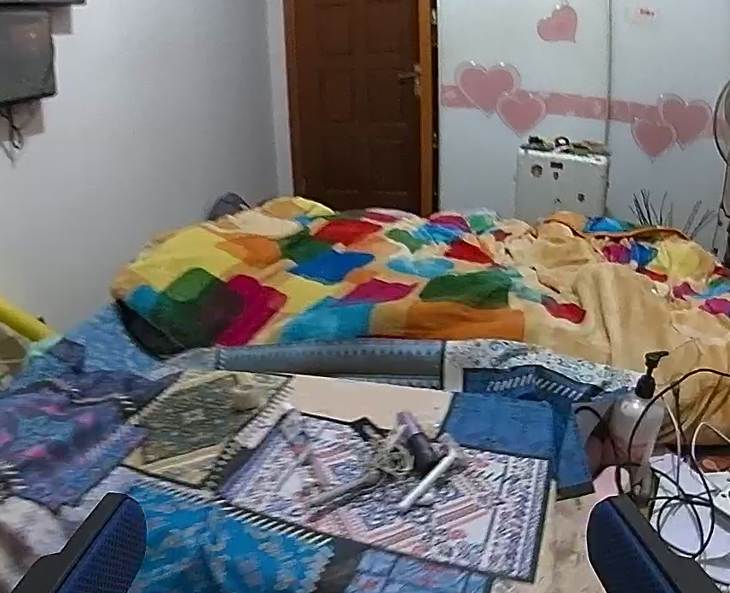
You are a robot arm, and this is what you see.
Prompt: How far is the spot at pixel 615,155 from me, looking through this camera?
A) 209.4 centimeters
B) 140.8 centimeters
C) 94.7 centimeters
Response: A)

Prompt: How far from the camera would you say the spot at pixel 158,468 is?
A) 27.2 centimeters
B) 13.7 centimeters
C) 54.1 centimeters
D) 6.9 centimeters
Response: C)

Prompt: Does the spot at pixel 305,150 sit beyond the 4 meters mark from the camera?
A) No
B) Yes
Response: A)

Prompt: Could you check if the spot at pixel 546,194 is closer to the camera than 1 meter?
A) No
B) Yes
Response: A)

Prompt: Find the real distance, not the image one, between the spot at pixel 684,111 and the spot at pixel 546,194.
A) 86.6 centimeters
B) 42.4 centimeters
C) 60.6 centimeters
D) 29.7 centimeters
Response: A)

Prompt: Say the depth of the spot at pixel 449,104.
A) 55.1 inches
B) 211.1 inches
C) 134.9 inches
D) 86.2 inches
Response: D)

